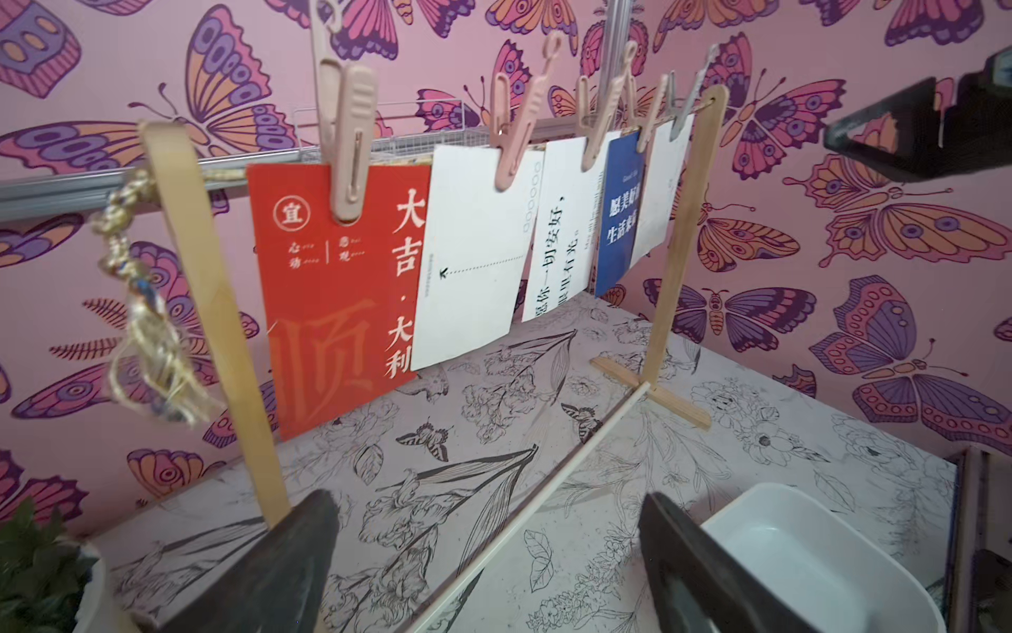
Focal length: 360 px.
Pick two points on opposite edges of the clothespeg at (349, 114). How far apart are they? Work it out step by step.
True size ≈ 2.5 cm
Edge pixels: (318, 117), (374, 112)
Size in pixels = √((374 - 318)² + (117 - 112)²) = 56 px
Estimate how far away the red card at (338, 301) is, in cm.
19.1
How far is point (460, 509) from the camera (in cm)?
49.2
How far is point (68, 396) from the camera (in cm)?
41.9
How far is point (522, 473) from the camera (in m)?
0.536
